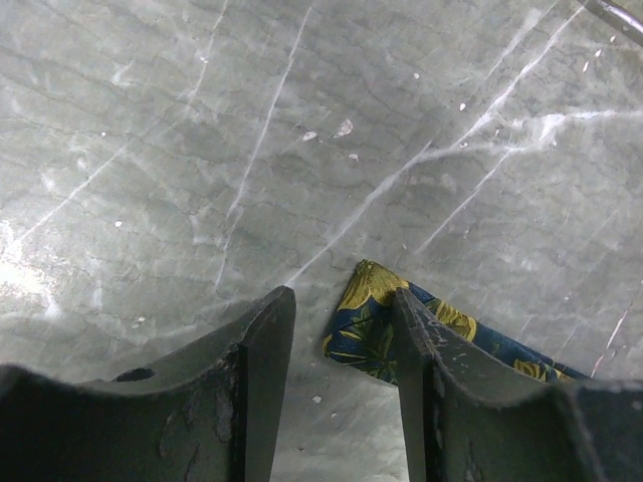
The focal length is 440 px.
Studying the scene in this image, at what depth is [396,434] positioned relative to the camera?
0.608 feet

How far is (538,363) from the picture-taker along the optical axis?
0.635ft

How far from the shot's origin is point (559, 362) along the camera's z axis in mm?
212

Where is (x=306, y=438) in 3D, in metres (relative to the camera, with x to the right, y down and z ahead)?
(-0.005, 0.077, 0.170)

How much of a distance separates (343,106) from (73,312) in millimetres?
105

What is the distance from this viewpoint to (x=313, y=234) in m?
0.153

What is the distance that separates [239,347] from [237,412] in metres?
0.013

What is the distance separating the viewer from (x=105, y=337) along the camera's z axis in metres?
0.138

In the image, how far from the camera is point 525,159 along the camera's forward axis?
178mm

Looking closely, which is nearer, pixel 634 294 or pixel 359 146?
pixel 359 146

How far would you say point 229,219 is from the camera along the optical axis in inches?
5.62

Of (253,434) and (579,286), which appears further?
(579,286)

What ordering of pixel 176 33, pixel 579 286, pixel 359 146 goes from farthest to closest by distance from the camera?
pixel 579 286
pixel 359 146
pixel 176 33

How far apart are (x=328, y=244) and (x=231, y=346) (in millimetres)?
71

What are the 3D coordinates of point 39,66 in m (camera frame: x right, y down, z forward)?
(-0.073, -0.045, 0.118)

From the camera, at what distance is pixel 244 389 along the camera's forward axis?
3.53 inches

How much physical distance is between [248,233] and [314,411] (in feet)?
0.248

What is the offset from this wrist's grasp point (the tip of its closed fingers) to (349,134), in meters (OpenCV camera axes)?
(0.003, -0.055, 0.001)

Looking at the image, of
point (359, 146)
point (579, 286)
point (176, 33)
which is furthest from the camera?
point (579, 286)

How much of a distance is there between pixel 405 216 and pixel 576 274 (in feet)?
0.344

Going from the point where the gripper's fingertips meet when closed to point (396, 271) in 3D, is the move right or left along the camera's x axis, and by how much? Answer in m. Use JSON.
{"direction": "right", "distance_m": 0.022}

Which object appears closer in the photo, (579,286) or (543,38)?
(543,38)

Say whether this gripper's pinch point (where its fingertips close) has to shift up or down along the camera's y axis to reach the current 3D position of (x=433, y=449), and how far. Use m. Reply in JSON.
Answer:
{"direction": "down", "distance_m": 0.018}

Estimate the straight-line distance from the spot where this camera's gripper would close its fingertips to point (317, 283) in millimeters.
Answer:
12

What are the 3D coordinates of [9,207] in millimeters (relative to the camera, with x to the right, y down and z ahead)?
(-83, -9, 123)

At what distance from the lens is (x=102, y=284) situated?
0.442 feet

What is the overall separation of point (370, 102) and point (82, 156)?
90mm
